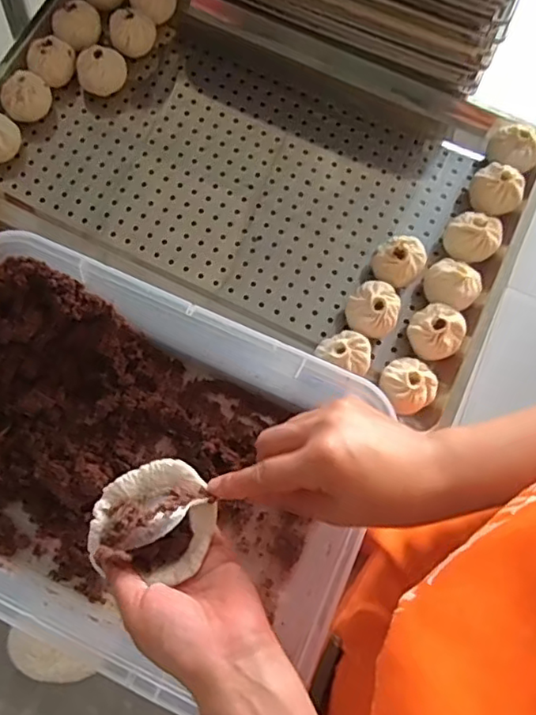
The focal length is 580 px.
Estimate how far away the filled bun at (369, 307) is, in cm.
57.0
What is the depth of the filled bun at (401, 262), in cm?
58.9
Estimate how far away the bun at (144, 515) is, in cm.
37.6
